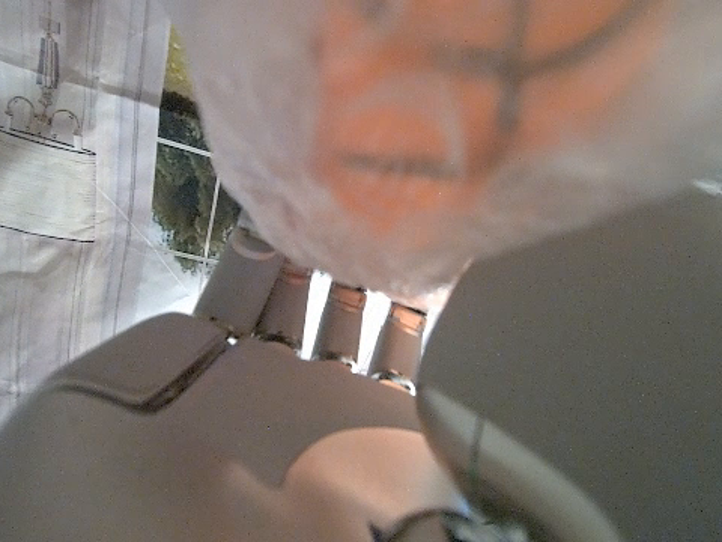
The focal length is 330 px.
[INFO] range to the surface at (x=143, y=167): 411 millimetres
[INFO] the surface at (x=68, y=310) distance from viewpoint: 425 millimetres
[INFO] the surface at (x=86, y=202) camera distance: 405 millimetres
